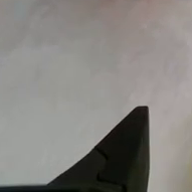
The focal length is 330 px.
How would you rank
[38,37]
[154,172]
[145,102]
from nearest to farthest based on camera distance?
[154,172]
[145,102]
[38,37]

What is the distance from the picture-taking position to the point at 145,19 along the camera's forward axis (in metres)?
0.330

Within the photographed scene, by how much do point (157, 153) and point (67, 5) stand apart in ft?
0.609

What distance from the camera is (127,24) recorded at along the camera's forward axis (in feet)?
1.079

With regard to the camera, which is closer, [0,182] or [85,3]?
[0,182]

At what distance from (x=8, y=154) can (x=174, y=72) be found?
15.2 cm

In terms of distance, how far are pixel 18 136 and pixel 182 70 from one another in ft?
0.491

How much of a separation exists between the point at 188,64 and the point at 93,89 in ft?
0.297

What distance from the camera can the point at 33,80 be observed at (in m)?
0.304

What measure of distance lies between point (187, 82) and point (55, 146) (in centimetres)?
12.4

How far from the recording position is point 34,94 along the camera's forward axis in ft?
0.968

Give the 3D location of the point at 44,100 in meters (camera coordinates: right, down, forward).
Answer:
(-0.042, 0.003, 0.292)

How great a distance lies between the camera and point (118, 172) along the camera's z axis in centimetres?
6.6

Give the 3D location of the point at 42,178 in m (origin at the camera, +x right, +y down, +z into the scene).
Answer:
(-0.037, 0.059, 0.254)

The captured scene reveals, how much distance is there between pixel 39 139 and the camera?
0.893 feet

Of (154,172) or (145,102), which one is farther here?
(145,102)

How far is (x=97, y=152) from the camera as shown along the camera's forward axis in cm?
7.5

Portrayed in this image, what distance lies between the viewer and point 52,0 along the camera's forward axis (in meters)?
0.356

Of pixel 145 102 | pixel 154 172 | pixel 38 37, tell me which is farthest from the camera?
pixel 38 37

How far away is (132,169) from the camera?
6.7 cm

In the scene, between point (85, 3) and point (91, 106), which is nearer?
point (91, 106)

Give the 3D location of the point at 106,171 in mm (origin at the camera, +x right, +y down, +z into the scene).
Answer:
(2, 15, 66)

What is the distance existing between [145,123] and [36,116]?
0.202 meters
